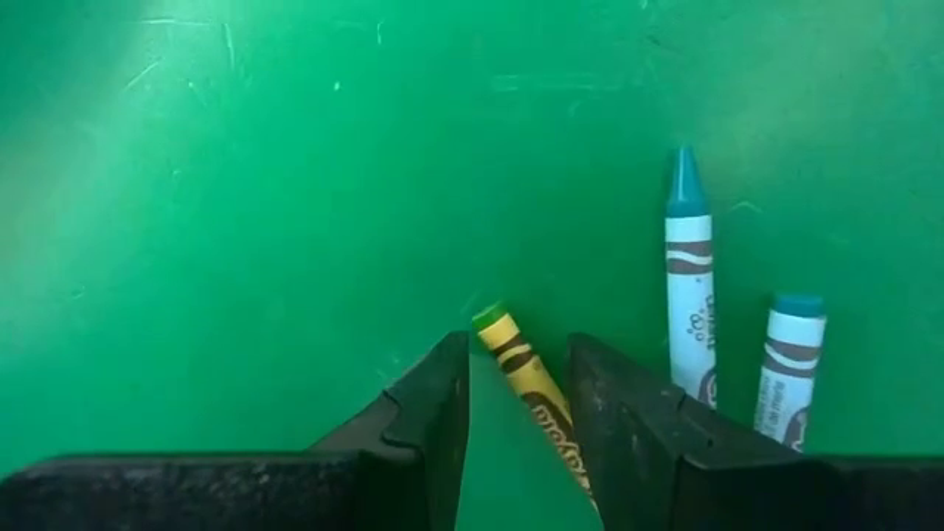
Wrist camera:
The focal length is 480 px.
the thin blue-tipped paper-wrapped crayon at (689,258) side relative to gripper (left/right): right
the yellow-green crayon at (536,388) range from camera (cm): 11
